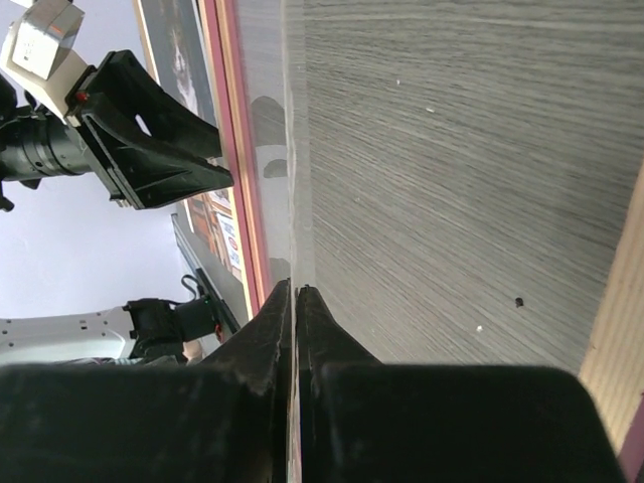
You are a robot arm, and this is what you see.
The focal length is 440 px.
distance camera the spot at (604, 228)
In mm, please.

126 mm

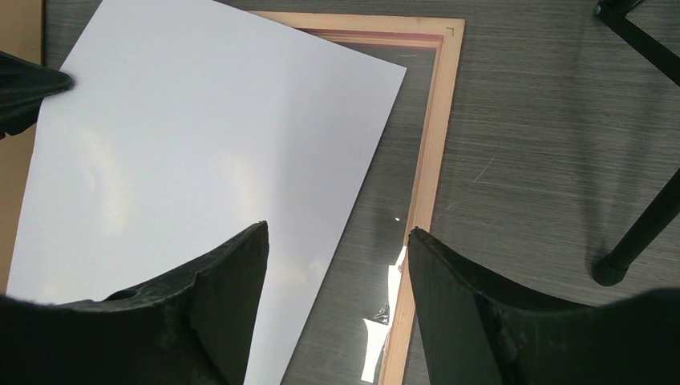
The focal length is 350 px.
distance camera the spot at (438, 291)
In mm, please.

100 mm

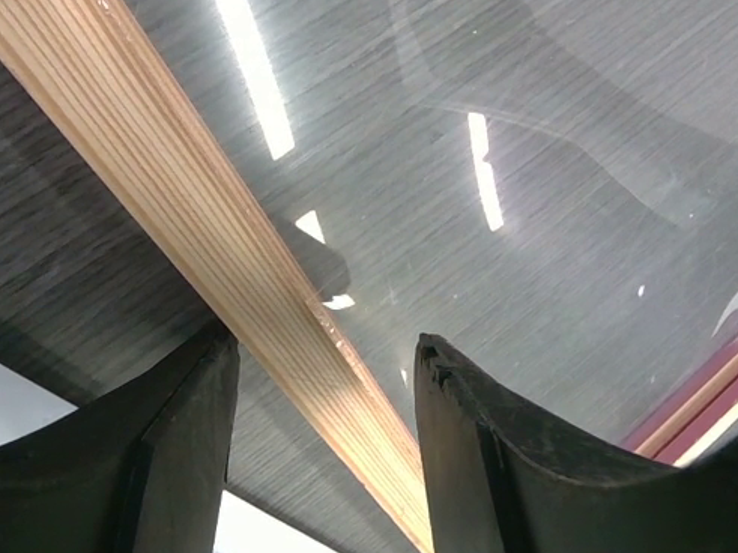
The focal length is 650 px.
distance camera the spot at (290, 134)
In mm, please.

136 mm

